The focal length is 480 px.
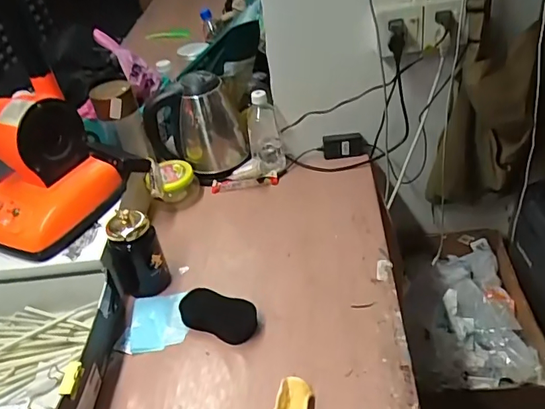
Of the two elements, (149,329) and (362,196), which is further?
(362,196)

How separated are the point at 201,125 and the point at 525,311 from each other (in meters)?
0.804

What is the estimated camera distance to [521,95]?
94.6 centimetres

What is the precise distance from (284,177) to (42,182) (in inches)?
18.61

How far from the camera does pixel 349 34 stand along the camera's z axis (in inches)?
32.61

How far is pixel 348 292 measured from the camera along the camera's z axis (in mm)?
777

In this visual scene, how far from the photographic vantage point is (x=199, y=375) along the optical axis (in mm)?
692

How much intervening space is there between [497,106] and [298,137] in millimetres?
405

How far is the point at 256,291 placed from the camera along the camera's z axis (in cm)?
81.3

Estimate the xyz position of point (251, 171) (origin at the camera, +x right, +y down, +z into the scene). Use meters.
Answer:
(-0.043, -0.069, 0.991)

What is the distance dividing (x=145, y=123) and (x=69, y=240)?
296mm

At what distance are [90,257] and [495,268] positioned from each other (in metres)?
0.941

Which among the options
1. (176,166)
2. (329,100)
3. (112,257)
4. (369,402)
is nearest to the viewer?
(369,402)

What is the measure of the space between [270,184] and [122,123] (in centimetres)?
32.4

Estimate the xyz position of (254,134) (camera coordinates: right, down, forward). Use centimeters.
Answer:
(-3.9, -15.1, 103.1)

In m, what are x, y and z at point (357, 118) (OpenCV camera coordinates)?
(0.177, -0.180, 0.993)

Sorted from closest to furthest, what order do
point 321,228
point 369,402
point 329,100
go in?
point 369,402
point 321,228
point 329,100

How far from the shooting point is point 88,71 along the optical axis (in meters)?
1.113

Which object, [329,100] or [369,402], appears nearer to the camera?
[369,402]

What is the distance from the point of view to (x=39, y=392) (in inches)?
26.84

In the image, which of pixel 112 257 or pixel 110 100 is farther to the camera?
pixel 110 100

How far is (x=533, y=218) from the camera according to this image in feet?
3.473

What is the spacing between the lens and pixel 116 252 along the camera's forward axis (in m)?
0.767
